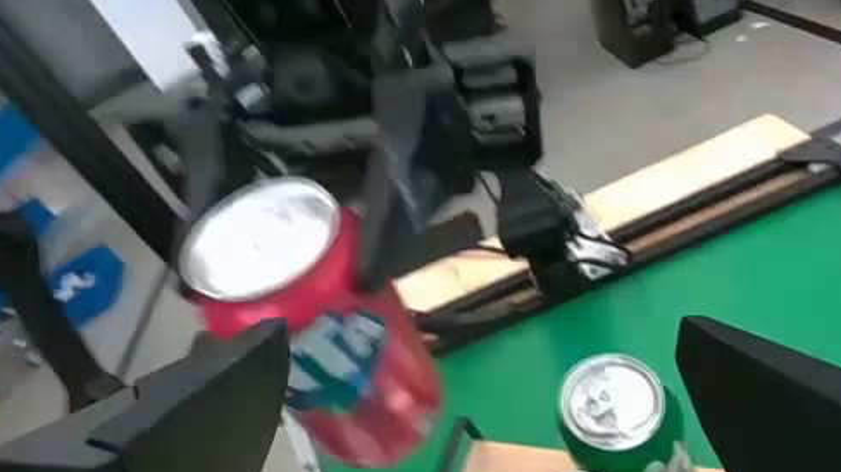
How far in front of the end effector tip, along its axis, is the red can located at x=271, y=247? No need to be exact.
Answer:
Approximately 3 inches.
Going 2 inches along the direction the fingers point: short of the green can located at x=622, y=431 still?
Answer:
Yes.
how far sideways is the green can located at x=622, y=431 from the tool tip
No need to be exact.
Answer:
Right 3 inches.
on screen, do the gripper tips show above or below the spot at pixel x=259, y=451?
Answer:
Above.
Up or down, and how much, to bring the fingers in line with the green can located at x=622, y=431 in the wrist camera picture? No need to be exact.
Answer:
Down 5 inches.
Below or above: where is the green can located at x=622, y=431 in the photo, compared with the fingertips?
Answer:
Below.
